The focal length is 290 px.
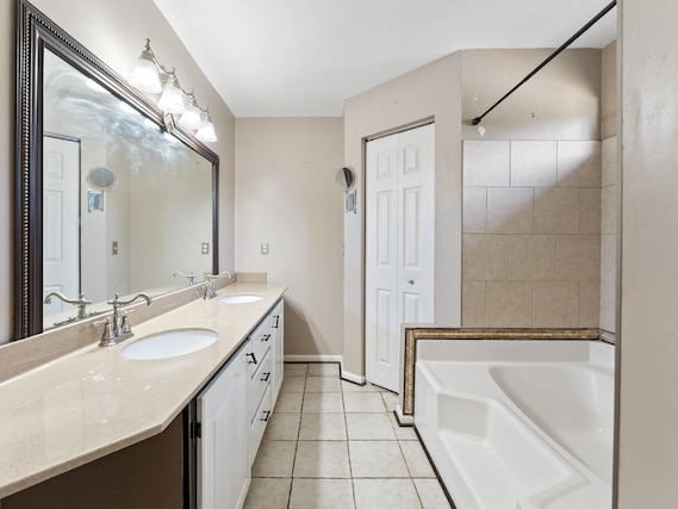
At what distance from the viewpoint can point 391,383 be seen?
2.42 meters

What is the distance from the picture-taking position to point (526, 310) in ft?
6.49

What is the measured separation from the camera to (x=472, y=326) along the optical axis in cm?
197

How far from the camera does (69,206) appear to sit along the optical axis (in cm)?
98

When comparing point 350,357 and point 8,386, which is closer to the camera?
point 8,386

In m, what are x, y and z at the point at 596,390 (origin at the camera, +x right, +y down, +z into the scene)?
(1.53, 0.81, 1.84)

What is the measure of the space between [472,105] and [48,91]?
2136mm

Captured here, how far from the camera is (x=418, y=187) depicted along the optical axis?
2.24m

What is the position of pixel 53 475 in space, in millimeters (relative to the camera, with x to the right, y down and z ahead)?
(-521, 400, 502)

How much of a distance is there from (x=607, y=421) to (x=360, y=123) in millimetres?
2592

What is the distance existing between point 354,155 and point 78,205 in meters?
1.99

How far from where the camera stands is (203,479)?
883 millimetres

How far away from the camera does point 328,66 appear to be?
2.11 meters

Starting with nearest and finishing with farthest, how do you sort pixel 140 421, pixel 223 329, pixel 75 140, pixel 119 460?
1. pixel 140 421
2. pixel 119 460
3. pixel 75 140
4. pixel 223 329

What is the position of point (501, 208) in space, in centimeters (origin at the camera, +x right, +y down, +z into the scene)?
(103, -30, 195)

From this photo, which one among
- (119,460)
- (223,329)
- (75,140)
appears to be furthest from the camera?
(223,329)

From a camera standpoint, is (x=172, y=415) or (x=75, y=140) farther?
(x=75, y=140)

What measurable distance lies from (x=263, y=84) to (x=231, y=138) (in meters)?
0.69

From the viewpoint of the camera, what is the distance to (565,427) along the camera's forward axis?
178 centimetres

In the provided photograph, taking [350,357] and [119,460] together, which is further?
[350,357]

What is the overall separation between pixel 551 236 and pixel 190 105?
2405 millimetres

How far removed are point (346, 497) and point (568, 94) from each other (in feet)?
8.81

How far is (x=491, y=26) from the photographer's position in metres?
1.75
